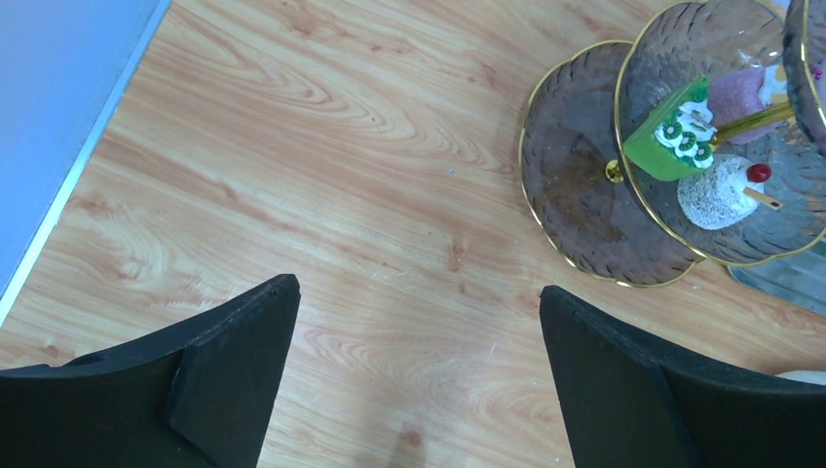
Find the displacement vector from the gripper fingertips to the red cherry, in mm, with components along the camera axes, x forward, y right, z up.
Answer: (134, 231, 63)
where's the green cake relative to the fingertips? xyz in mm, axes x forward, y right, z up
Answer: (128, 164, 79)
